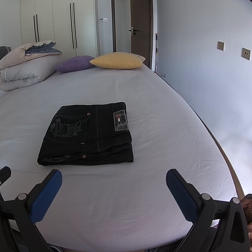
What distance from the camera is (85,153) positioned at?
0.882 ft

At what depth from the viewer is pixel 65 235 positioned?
5.75 inches

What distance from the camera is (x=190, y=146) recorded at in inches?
12.72

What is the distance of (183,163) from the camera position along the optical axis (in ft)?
0.922

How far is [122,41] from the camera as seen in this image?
2.780 m

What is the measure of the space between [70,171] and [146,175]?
0.171 meters

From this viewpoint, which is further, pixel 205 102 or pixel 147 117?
pixel 205 102

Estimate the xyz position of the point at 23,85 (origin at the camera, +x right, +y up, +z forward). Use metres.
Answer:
(-0.900, 0.388, 0.820)

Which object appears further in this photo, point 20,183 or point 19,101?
point 19,101

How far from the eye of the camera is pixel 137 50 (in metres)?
2.417

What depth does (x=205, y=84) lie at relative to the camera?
123.2cm

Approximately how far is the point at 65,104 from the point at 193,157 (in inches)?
20.12

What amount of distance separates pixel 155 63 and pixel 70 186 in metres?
3.153

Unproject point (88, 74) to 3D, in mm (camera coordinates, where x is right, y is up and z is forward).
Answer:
(-277, 391, 871)

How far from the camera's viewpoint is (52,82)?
80.9 centimetres

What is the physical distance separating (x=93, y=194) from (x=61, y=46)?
2.880m

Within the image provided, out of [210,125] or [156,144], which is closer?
[156,144]
